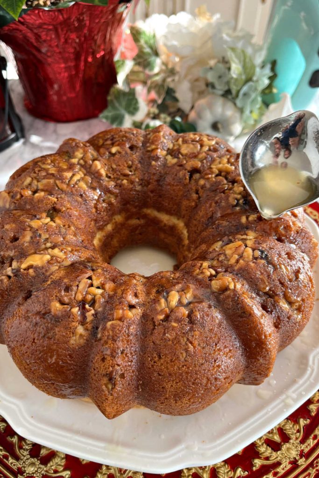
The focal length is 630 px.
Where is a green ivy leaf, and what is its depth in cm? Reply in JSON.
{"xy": [239, 68], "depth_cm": 73.3}
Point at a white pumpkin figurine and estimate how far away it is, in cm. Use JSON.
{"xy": [216, 117], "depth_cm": 76.0}
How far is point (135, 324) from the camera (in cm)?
50.9
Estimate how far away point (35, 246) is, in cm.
54.5
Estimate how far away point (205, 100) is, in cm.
75.6
